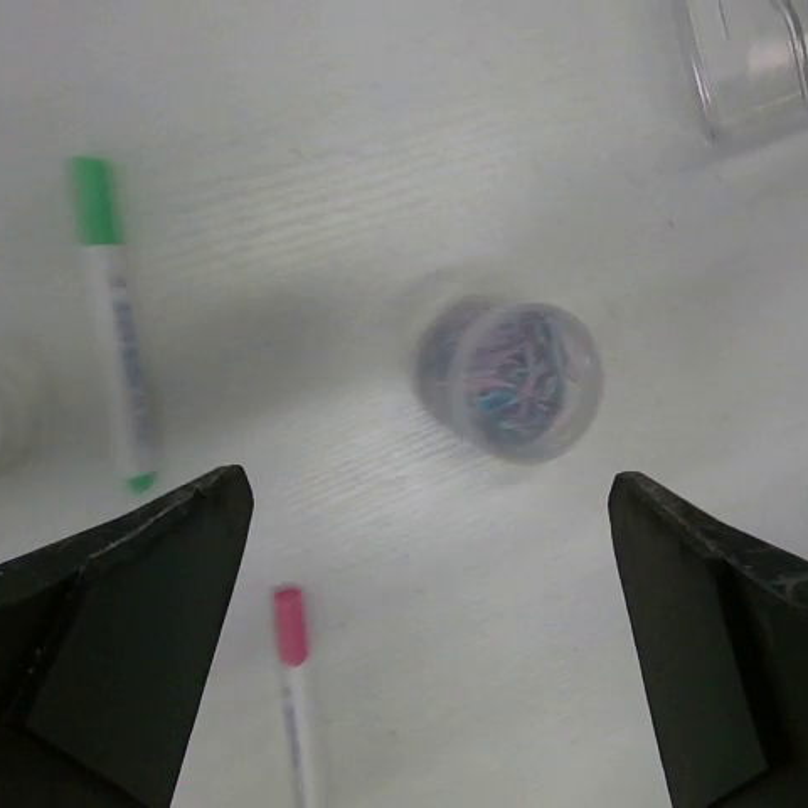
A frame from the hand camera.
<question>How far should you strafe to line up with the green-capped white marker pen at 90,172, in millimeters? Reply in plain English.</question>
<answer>The horizontal offset in the image from the tool tip to the green-capped white marker pen at 90,172 is 122 mm left.</answer>
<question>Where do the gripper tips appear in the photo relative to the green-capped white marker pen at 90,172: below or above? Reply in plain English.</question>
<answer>The gripper tips appear below the green-capped white marker pen at 90,172 in the photo.</answer>
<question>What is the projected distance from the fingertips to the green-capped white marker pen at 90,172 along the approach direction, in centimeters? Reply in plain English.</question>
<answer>Moving straight along its axis, the tool tip reaches the level of the green-capped white marker pen at 90,172 after 12.7 cm.</answer>
